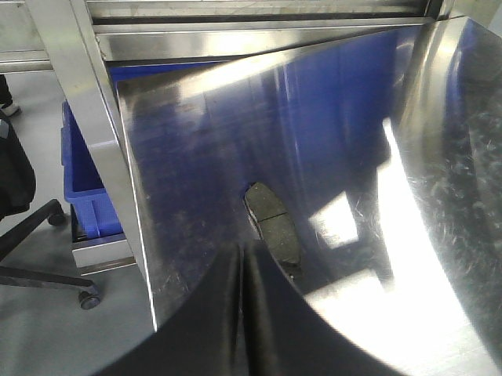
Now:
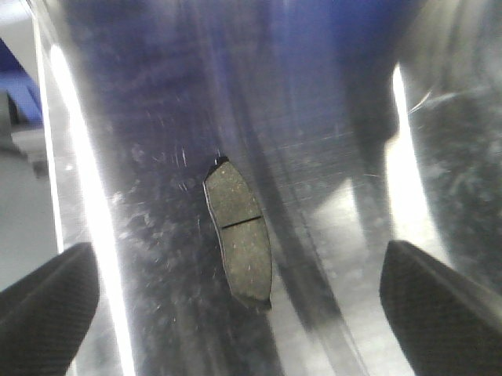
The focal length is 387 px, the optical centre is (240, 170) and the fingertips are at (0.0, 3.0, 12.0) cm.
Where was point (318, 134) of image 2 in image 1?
[323, 165]
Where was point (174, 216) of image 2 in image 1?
[223, 221]
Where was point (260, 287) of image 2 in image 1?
[291, 255]
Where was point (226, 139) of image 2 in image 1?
[255, 172]
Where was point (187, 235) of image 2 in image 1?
[233, 231]
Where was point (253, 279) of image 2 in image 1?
[286, 250]
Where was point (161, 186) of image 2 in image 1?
[212, 204]
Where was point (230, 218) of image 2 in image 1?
[264, 214]
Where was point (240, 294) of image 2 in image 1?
[277, 260]
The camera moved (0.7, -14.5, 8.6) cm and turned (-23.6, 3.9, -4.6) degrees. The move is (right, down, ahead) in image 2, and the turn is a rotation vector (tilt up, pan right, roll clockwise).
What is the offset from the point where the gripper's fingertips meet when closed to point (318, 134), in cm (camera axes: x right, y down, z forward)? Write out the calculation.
Match in image 1: (323, 165)
Lens distortion: small
Corrected for the turn = (323, 165) rotated by (23.6, -3.9, 4.6) degrees = (309, 3)
Disparity in y = 3 - 134 = -131 px
Pixels from centre = 3 - 170 = -167 px
Depth = (focal length * move down - pixels from centre * move ahead) / disparity = (387 * (-14.5) - (-167) * 8.6) / (-131) = (-5611.5 - (-1436.2)) / (-131) = -4175.3 / (-131) = 31.9 cm
Right of the camera = (x - centre x) * depth / focal length = (318 - 240) * 31.9 / 387 = 6.4 cm
Down from the camera = (y - centre y) * depth / focal length = (134 - 170) * 31.9 / 387 = -3.0 cm
Offset = (right, down, depth) - fingertips = (6.4, -3.0, 31.9) - (0.0, 3.0, 12.0) = (6.4, -6.0, 19.9) cm
Is that point where the fingertips would close? no
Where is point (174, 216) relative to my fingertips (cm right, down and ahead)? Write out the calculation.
Match in image 1: (223, 221)
Lens distortion: small
Corrected for the turn = (223, 221) rotated by (23.6, -3.9, 4.6) degrees = (198, 56)
Disparity in y = 56 - 216 = -160 px
Pixels from centre = 56 - 170 = -114 px
Depth = (focal length * move down - pixels from centre * move ahead) / disparity = (387 * (-14.5) - (-114) * 8.6) / (-160) = (-5611.5 - (-980.4)) / (-160) = -4631.1 / (-160) = 28.9 cm
Right of the camera = (x - centre x) * depth / focal length = (174 - 240) * 28.9 / 387 = -4.9 cm
Down from the camera = (y - centre y) * depth / focal length = (216 - 170) * 28.9 / 387 = 3.4 cm
Offset = (right, down, depth) - fingertips = (-4.9, 3.4, 28.9) - (0.0, 3.0, 12.0) = (-4.9, 0.4, 16.9) cm
Is that point where the fingertips would close? no
